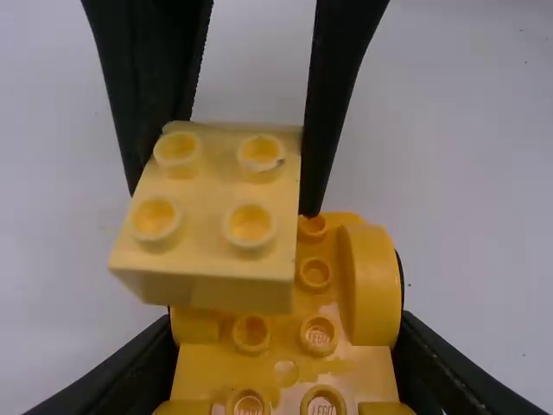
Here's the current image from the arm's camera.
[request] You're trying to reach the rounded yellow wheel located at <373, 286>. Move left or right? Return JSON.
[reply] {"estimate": "right"}
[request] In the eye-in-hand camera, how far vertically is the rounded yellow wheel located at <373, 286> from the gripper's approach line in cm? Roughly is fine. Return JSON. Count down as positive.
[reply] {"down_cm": -2}
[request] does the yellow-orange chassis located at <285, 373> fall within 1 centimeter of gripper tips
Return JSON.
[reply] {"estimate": false}
